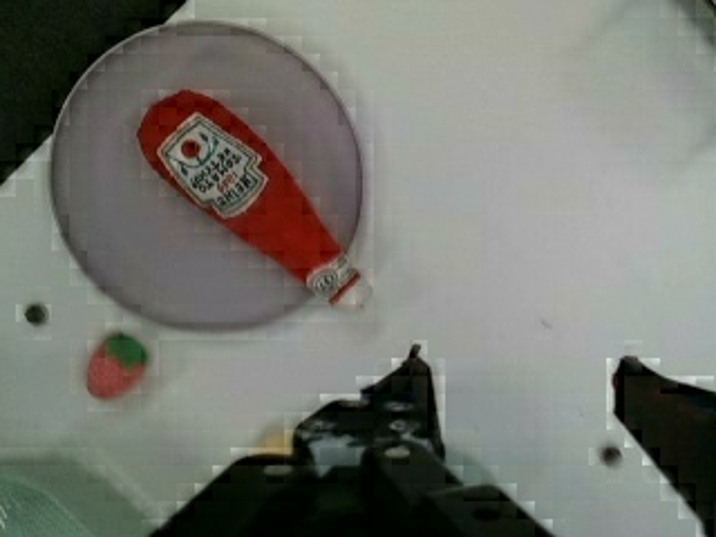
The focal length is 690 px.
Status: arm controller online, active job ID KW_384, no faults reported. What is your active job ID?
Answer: KW_384
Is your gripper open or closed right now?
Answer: My gripper is open, with a wide gap between its fingers.
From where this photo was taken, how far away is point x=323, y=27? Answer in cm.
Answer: 56.4
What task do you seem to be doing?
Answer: I seem to be moving a toy ketchup bottle onto or off a plate, though one photo can't show which.
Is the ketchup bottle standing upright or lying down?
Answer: It is lying down on its side.
